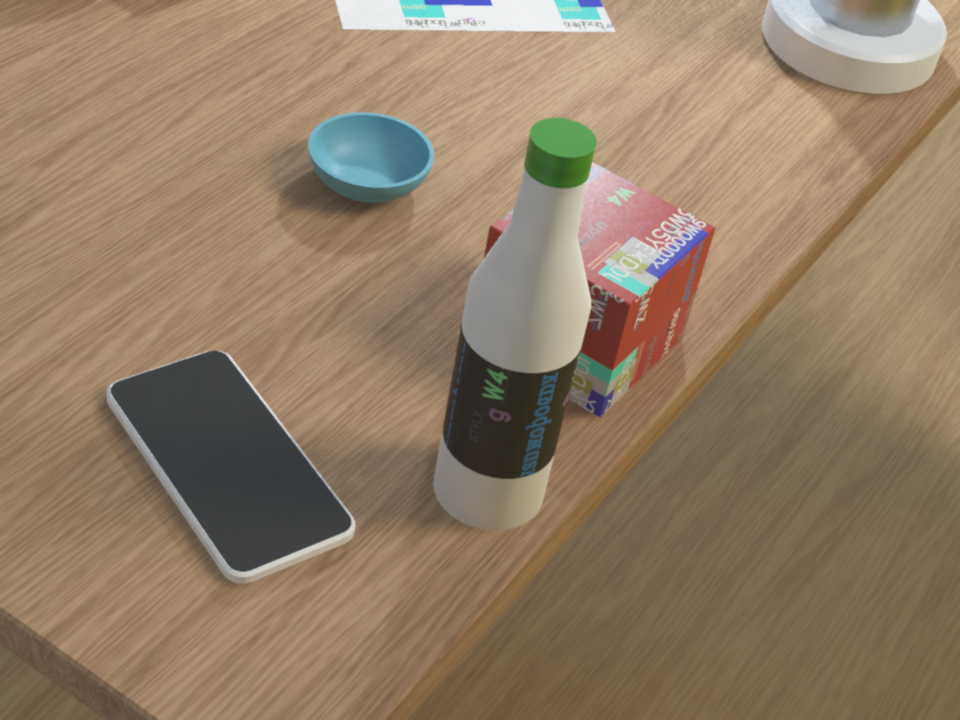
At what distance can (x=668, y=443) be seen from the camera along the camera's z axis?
2057mm

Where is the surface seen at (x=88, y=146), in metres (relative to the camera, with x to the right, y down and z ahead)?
(-0.252, -0.137, 1.041)

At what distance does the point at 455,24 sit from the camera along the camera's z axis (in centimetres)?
121.1

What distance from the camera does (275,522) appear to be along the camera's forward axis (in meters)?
0.82

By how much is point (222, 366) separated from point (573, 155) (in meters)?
0.28

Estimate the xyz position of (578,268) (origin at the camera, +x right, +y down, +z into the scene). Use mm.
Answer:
(46, -43, 756)

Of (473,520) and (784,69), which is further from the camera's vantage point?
(784,69)

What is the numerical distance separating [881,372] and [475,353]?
154.1 cm

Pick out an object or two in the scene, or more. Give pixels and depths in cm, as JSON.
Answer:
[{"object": "bowl", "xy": [370, 156], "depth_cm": 106.7}]

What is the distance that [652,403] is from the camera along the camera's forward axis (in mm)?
939

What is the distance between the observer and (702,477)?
6.631 ft

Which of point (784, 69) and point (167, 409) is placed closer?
point (167, 409)

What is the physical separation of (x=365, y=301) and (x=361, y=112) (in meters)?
0.16

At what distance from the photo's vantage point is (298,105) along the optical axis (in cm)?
110.7

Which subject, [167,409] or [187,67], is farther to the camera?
[187,67]

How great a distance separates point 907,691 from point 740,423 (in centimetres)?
43.0

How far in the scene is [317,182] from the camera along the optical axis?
3.434 feet

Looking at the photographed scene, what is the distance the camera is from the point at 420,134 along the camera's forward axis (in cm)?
105.5
